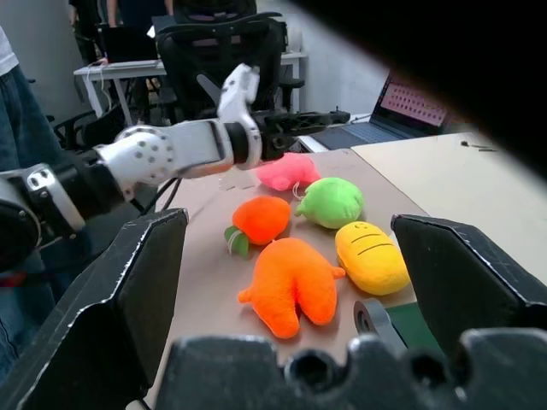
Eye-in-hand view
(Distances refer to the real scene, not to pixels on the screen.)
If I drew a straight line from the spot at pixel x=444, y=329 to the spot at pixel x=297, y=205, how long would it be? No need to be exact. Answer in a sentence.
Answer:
The Euclidean distance from the spot at pixel x=444, y=329 to the spot at pixel x=297, y=205 measures 0.38 m.
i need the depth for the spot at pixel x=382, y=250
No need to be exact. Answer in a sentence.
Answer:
From the lens, the spot at pixel x=382, y=250 is about 0.35 m away.
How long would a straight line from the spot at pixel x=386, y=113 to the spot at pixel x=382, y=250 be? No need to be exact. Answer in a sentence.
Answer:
The estimated distance from the spot at pixel x=382, y=250 to the spot at pixel x=386, y=113 is 0.88 m.
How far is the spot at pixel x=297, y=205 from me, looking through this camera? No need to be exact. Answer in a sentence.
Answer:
In this image, the depth of the spot at pixel x=297, y=205 is roughly 0.46 m.
